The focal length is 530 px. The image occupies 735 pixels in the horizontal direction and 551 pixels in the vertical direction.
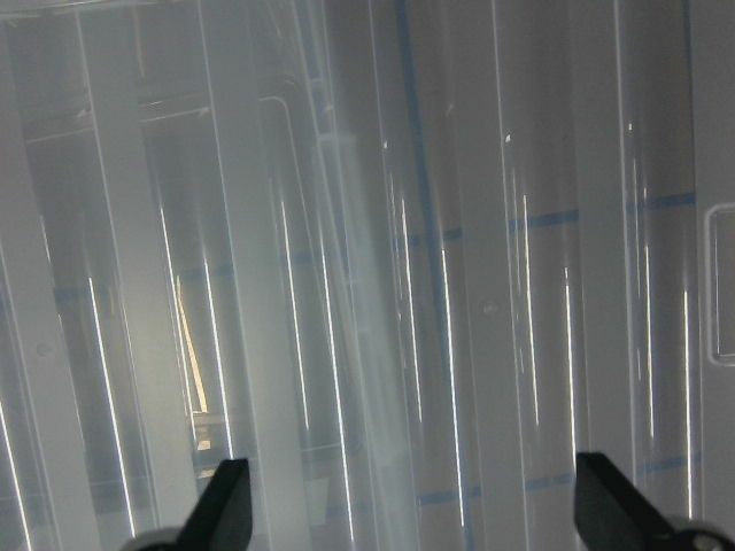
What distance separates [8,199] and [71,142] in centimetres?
7.4

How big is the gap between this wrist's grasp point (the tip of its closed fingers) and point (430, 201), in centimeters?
31.8

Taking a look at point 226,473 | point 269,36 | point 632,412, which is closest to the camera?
point 226,473

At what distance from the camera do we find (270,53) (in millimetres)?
433

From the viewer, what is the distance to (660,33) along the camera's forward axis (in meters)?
0.437

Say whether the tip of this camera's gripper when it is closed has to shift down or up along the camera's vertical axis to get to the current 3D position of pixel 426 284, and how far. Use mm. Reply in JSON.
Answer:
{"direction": "up", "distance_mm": 52}

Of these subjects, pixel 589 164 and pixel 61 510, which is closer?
pixel 589 164

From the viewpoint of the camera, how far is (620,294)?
0.463m

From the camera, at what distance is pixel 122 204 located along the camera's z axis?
0.448 meters

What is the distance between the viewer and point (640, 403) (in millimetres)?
475

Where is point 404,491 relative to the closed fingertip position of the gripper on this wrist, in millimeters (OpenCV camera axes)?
(20, 137, 322)

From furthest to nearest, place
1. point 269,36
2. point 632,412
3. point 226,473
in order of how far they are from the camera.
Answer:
point 632,412 → point 269,36 → point 226,473

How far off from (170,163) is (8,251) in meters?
0.161

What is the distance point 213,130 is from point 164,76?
0.188ft

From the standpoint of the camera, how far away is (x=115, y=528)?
0.483 metres

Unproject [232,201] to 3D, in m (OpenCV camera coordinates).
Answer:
(-0.115, -0.064, 0.449)

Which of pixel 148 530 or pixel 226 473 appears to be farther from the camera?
pixel 148 530

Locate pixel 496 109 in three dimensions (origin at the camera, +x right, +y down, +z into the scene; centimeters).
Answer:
(10.6, -13.9, 44.3)

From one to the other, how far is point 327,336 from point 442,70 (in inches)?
9.59

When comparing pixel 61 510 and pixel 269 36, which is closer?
pixel 269 36

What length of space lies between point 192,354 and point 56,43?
27.8cm

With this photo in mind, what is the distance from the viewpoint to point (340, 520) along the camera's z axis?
1.593 ft

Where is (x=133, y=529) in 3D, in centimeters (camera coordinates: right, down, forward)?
(-21.4, 23.0, 48.3)

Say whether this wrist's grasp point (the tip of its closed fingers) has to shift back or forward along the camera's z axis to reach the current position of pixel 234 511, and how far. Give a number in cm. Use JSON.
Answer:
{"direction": "back", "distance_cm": 3.1}

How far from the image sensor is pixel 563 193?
0.452 m

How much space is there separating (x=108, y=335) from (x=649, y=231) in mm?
476

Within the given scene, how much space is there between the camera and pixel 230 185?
1.467 feet
